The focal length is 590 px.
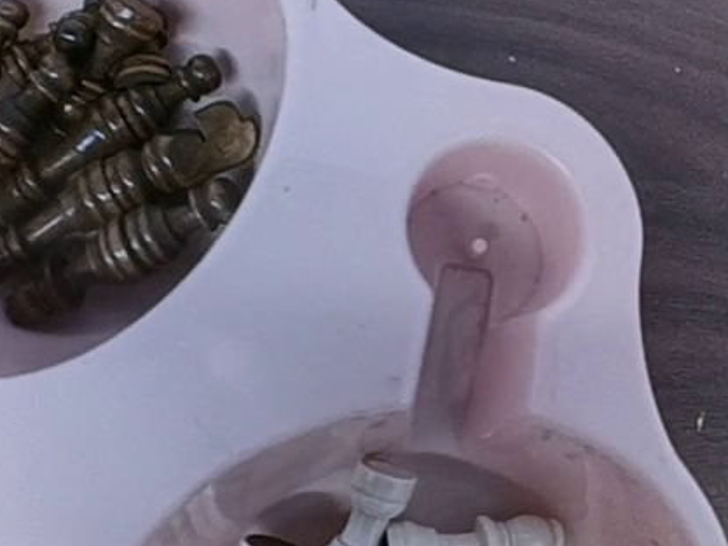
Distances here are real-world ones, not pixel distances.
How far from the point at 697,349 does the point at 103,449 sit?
0.154 meters

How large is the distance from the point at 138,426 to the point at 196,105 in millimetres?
87

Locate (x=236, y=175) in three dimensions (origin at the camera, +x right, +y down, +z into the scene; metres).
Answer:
(-0.030, -0.023, 0.137)

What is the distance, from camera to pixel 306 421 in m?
0.095

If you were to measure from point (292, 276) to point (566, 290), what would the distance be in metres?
0.048

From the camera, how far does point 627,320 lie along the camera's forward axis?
0.329ft

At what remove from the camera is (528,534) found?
128 millimetres

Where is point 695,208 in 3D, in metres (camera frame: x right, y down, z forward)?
(0.101, -0.020, 0.161)

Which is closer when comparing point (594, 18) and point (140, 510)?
point (140, 510)

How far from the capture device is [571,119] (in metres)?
0.107

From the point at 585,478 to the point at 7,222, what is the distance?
14.8cm

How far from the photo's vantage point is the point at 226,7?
134mm

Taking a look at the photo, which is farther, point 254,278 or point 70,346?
point 70,346

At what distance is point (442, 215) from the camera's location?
0.396 feet

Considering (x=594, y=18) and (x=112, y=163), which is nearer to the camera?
(x=112, y=163)

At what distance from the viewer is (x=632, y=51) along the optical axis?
170 mm

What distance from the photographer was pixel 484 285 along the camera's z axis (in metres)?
0.124

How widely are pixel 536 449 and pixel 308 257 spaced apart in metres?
0.056

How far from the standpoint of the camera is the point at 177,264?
0.136m

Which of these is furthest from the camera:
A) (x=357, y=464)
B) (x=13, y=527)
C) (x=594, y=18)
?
(x=594, y=18)

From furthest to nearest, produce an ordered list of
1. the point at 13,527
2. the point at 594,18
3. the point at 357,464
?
1. the point at 594,18
2. the point at 357,464
3. the point at 13,527

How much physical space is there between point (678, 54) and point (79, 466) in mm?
206

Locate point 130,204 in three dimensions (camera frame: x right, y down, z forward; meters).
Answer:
(-0.056, -0.017, 0.134)
